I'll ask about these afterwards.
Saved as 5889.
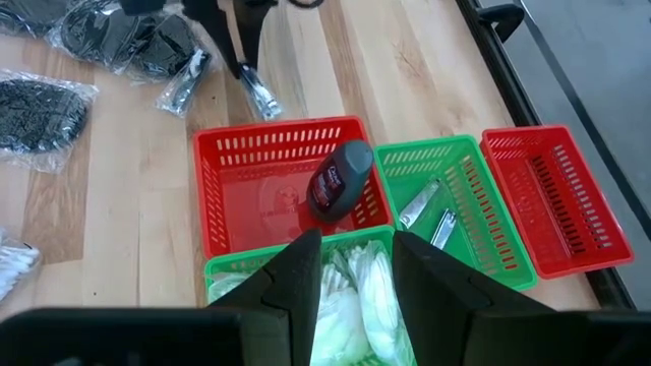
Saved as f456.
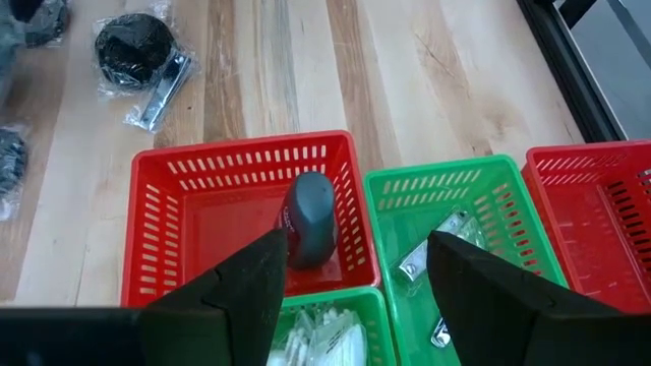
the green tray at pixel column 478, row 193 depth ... 26.5 centimetres
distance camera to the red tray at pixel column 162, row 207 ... 24.0 centimetres
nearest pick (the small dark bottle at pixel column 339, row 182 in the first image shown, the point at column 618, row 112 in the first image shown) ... the small dark bottle at pixel column 339, row 182 in the first image shown
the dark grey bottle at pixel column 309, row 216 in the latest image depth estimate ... 15.8 centimetres
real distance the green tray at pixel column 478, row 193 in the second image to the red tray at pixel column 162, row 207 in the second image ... 24.5 centimetres
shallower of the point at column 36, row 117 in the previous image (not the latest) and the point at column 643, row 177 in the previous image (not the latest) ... the point at column 36, row 117 in the previous image (not the latest)
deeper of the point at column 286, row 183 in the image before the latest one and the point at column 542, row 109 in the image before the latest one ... the point at column 542, row 109 in the image before the latest one
